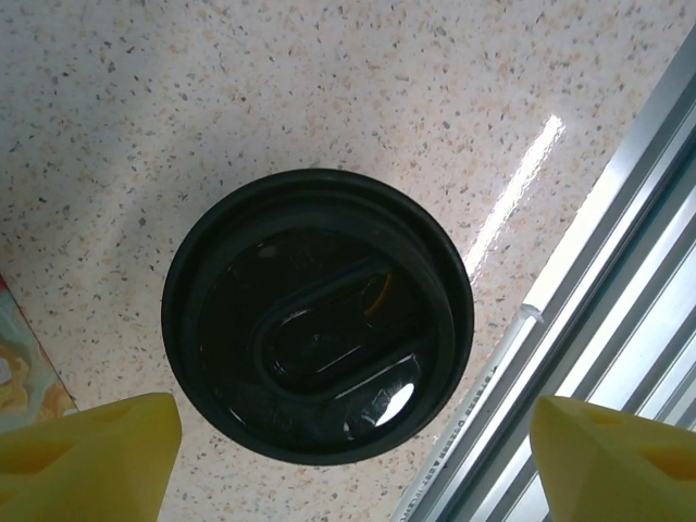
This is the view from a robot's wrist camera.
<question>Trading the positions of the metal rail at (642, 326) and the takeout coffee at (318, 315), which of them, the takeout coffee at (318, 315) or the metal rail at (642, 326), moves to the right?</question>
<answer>the takeout coffee</answer>
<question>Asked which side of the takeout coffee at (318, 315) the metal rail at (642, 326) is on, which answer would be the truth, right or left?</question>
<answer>right</answer>
